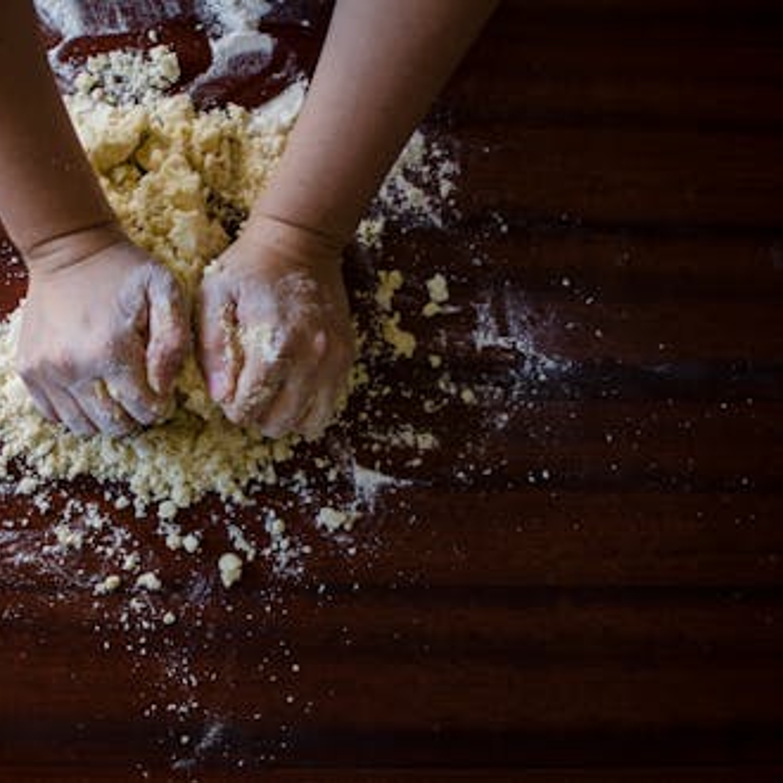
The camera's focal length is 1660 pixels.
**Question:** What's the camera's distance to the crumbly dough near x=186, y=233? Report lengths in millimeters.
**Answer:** 913 mm.

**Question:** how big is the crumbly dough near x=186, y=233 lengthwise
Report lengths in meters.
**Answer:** 0.240 m.

